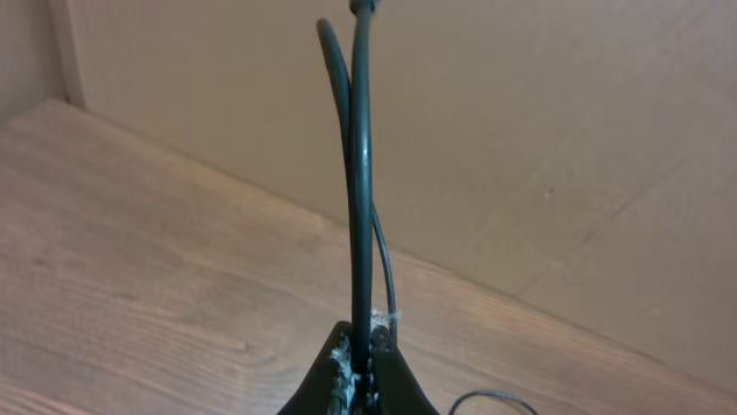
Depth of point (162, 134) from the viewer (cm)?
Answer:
62.4 cm
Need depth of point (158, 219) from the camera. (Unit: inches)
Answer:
21.3 in
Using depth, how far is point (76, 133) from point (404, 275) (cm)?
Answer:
57.0 cm
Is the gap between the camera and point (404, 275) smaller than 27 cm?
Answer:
nope
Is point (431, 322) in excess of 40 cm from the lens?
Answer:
yep
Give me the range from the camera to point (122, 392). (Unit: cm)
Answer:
39.6 cm
